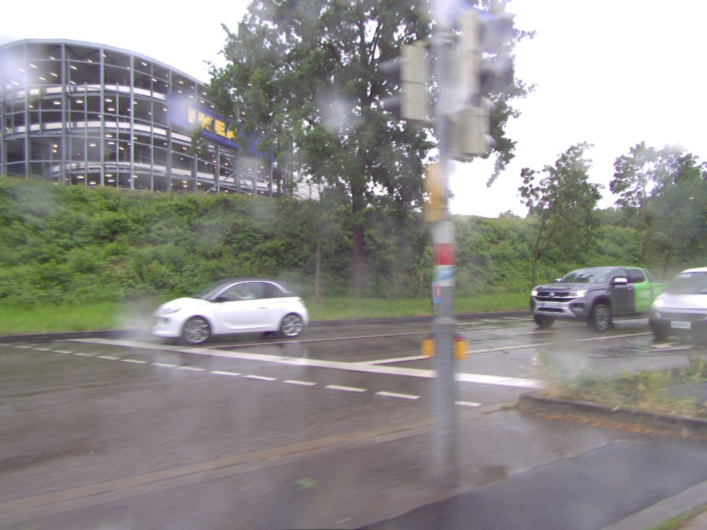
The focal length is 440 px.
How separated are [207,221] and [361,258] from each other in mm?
9139

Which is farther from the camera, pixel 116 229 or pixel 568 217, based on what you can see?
pixel 568 217

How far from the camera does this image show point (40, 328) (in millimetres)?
10093

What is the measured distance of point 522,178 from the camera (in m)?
26.0

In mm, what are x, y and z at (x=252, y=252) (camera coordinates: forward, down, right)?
(24169, -667, -5715)

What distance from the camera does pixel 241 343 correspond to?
9986 millimetres

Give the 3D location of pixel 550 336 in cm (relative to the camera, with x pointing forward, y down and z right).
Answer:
(1282, 197, 564)

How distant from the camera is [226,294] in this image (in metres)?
9.95

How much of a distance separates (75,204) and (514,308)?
2244 cm

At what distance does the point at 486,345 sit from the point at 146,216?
838 inches

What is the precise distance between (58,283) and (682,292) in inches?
746

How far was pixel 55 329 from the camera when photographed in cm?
1006

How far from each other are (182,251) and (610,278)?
61.9 feet

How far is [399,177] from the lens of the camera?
19321 millimetres

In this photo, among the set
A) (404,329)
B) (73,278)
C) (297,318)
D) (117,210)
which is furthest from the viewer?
(117,210)

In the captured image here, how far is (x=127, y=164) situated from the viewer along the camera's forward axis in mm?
54957

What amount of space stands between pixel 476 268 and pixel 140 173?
48.1m

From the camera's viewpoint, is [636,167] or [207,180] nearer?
[636,167]

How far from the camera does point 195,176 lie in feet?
209

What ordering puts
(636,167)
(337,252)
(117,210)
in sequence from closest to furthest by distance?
(117,210), (337,252), (636,167)

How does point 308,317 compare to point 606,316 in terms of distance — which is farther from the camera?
point 606,316

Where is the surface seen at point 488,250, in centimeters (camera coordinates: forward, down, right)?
(3394, -106, 1029)

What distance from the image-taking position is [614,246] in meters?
42.9
